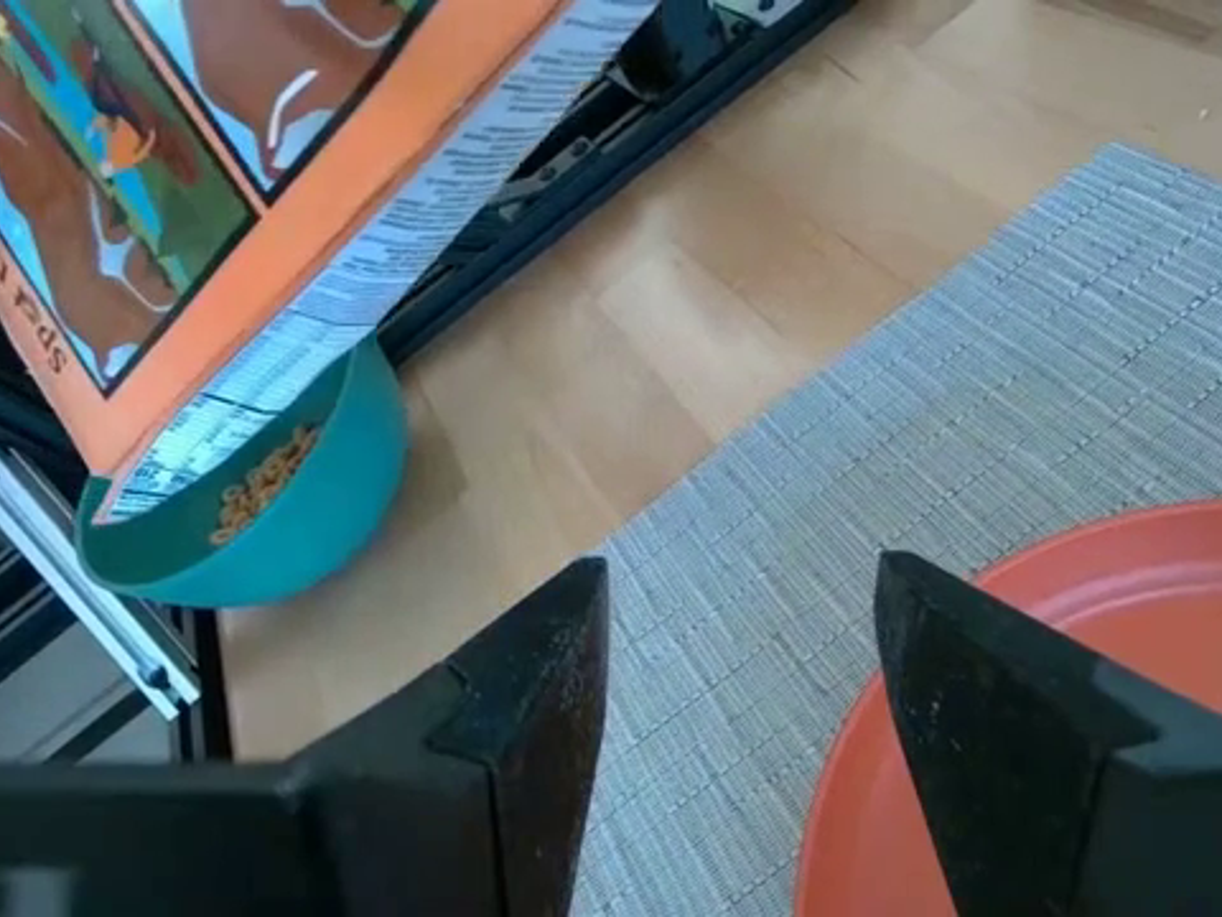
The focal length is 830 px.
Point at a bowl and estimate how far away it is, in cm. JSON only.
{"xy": [268, 513], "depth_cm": 30.7}
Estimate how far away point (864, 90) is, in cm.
38.9
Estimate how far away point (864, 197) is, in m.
0.351
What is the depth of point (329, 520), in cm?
33.1
